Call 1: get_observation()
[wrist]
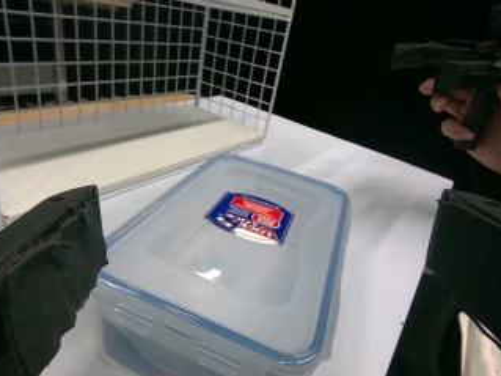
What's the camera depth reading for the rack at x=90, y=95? around 54.9 cm
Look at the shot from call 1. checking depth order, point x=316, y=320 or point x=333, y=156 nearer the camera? point x=316, y=320
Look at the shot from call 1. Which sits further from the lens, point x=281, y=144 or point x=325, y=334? point x=281, y=144
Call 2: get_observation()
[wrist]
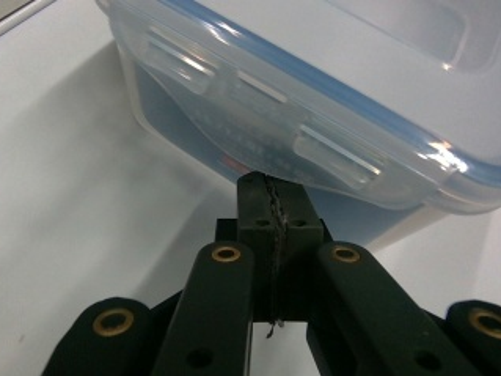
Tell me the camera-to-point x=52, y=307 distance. around 10.3 cm
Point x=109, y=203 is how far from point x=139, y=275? around 2.9 cm
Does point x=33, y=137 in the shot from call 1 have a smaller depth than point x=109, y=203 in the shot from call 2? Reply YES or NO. NO
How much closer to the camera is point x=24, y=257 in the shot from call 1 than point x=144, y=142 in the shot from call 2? 7.9 cm
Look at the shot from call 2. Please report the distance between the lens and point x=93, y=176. around 12.4 cm
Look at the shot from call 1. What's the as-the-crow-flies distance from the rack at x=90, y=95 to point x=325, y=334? around 53.9 cm
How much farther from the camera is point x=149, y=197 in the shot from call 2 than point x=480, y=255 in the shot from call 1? 4.9 cm
